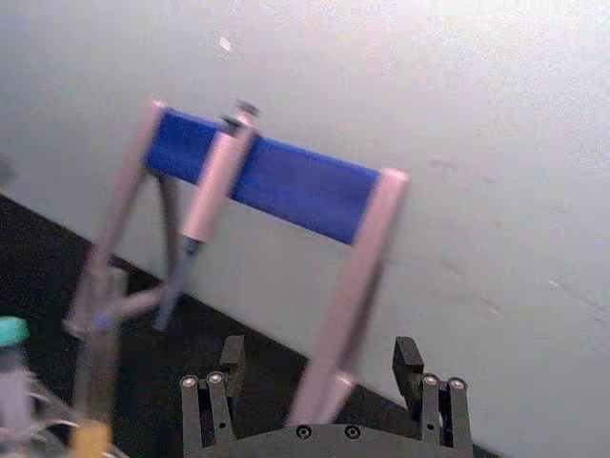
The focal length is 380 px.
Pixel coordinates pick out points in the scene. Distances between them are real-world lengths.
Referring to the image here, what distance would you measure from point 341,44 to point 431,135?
0.147 metres

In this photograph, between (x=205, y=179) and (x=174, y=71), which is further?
(x=174, y=71)

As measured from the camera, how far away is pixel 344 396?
0.422m

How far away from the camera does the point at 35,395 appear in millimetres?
261

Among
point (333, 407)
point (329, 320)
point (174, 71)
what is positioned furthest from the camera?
point (174, 71)

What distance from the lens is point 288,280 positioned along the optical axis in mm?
505

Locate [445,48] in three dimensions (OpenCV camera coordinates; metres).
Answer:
(0.146, -0.185, 0.381)

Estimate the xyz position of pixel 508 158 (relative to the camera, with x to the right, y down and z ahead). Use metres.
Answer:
(0.206, -0.071, 0.374)

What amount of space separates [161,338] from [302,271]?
0.193 metres

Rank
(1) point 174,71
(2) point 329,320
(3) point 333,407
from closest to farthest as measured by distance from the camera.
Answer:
(2) point 329,320, (3) point 333,407, (1) point 174,71

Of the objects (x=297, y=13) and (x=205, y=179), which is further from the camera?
(x=297, y=13)

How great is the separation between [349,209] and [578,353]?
0.924 feet

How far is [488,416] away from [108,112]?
682 mm

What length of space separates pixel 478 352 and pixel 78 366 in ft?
1.405

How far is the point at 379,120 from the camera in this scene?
16.59 inches

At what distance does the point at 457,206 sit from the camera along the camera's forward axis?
40.1cm

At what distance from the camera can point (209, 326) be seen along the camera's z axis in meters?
0.509

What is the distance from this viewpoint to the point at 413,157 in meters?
0.412

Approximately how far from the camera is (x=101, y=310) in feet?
0.723

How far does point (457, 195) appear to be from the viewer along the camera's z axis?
39.9cm

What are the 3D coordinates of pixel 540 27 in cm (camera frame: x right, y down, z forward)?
(22.1, -18.8, 34.6)

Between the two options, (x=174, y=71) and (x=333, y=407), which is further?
(x=174, y=71)

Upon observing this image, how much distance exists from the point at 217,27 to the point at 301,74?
0.462 ft
